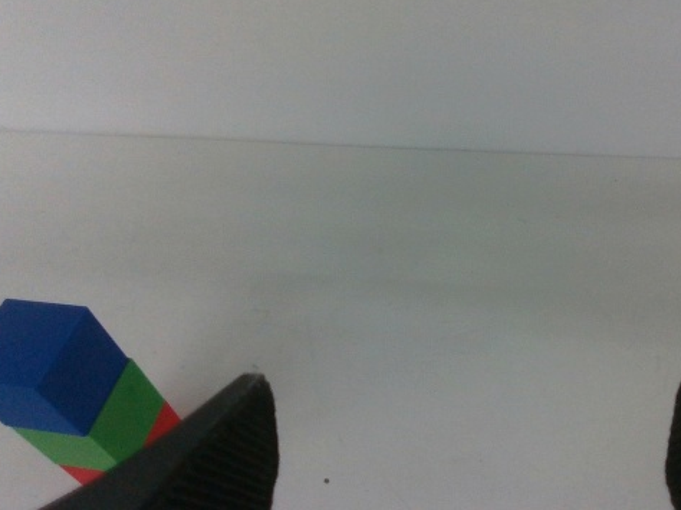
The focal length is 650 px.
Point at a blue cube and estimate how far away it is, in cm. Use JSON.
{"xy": [43, 362], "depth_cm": 32.3}
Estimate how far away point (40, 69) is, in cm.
68.4
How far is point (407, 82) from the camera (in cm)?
62.2
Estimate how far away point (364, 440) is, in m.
0.453
